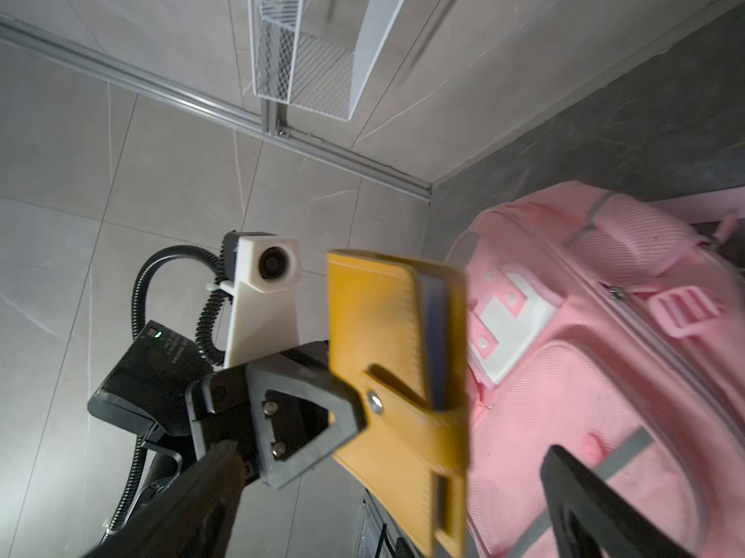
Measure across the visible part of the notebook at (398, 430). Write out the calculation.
Actual span ≈ 10.4 cm
Edge pixels: (397, 257), (400, 528)
Span in the image = √((400 - 397)² + (528 - 257)²) = 271 px
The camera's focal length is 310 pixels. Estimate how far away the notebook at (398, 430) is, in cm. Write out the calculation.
Depth = focal length × actual span / span in the image = 310 × 10.4 / 271 = 11.9 cm
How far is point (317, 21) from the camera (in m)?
0.437
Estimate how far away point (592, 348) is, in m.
0.248
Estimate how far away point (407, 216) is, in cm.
87.6
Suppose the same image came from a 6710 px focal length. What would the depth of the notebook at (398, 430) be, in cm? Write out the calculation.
Depth = focal length × actual span / span in the image = 6710 × 10.4 / 271 = 257.5 cm
